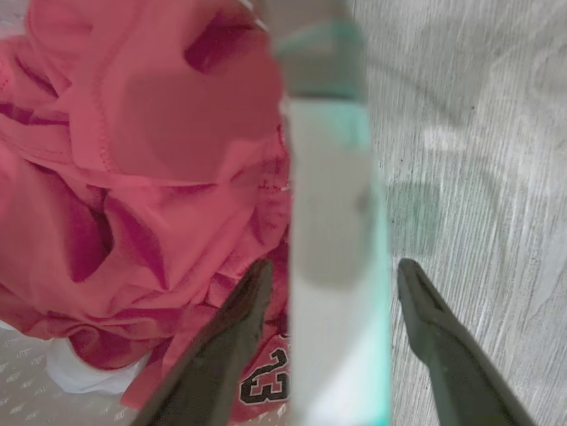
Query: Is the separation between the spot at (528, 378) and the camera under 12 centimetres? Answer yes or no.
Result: no
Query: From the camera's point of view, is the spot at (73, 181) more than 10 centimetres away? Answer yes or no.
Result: yes
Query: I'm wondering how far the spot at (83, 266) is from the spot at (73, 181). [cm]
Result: 4.5 centimetres
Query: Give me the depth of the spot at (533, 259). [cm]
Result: 15.5 centimetres
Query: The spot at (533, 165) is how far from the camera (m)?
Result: 0.145 metres
